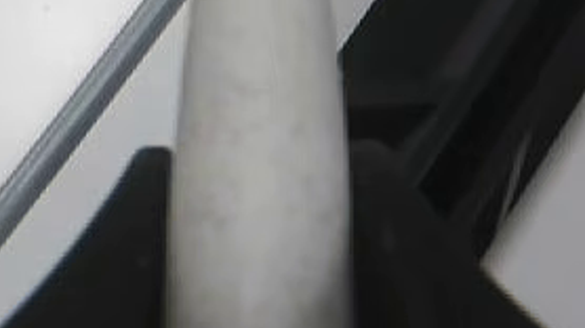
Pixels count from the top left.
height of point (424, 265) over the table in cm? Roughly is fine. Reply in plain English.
Relative to the table, the height of point (424, 265) is 26 cm.
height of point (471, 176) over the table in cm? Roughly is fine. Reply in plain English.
Point (471, 176) is 12 cm above the table.
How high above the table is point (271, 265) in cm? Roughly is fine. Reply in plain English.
Point (271, 265) is 26 cm above the table.
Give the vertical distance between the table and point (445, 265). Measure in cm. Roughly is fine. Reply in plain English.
Measured up from the table, point (445, 265) is at 26 cm.
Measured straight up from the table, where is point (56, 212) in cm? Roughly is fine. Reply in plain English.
Measured up from the table, point (56, 212) is at 0 cm.
